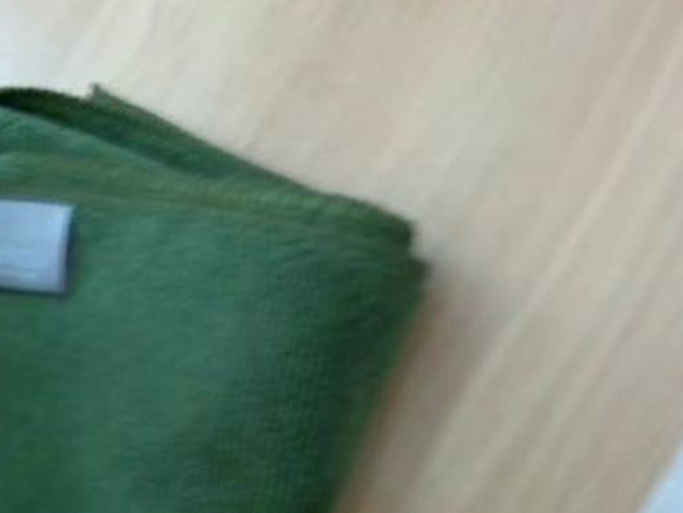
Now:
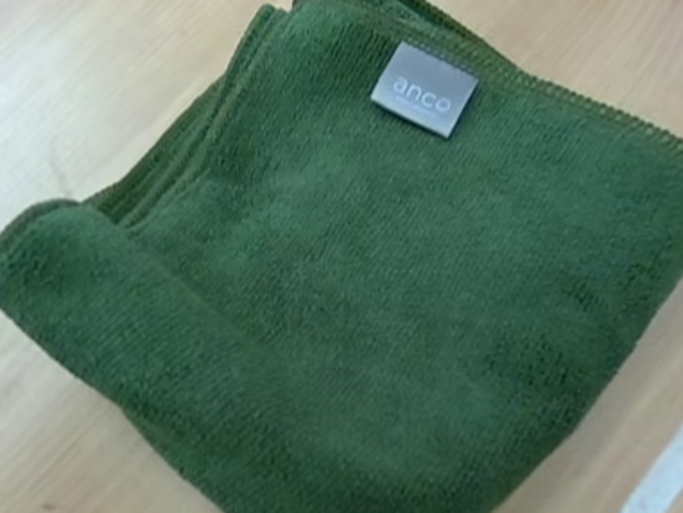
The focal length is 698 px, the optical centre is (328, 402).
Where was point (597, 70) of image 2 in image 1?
[429, 107]
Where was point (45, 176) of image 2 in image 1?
out of view
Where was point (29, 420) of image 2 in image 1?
out of view
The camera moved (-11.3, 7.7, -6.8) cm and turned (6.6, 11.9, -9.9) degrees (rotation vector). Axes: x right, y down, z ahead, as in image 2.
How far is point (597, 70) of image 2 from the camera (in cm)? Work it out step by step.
Match in image 1: (429, 107)
Lens distortion: small
With the camera's turn undone = (429, 107) rotated by (-6.6, -11.9, 9.9) degrees = (323, 209)
Shift in x = 323 - 597 = -274 px
Pixels from centre = 323 - 328 = -5 px
Depth = (focal length * move right - pixels from centre * move ahead) / shift = (698 * (-11.3) - (-5) * (-6.8)) / (-274) = (-7887.4 - 34) / (-274) = -7921.4 / (-274) = 28.9 cm
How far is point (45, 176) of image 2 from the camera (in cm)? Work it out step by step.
Match in image 1: out of view, so can't triangulate
Depth by eye ≈ 28.9 cm
